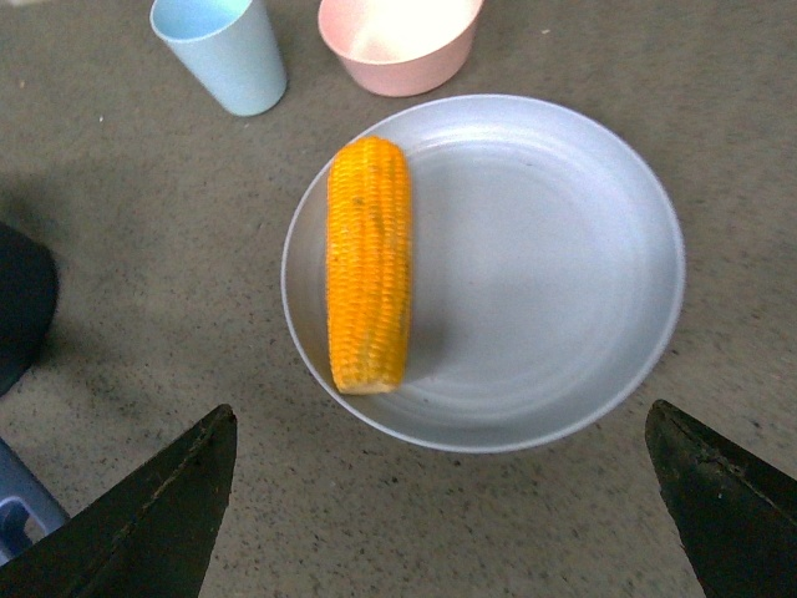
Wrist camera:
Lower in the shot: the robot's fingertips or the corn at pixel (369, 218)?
the robot's fingertips
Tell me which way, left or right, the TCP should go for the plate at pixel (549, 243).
right
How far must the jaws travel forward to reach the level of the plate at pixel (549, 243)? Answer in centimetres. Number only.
20.2
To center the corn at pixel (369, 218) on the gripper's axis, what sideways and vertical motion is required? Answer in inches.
left: 1.0, down: 1.1
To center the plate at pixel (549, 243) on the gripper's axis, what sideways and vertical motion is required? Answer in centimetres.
right: 8.2, down: 4.8
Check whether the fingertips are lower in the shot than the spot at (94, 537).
no
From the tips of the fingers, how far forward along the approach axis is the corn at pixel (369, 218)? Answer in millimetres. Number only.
187
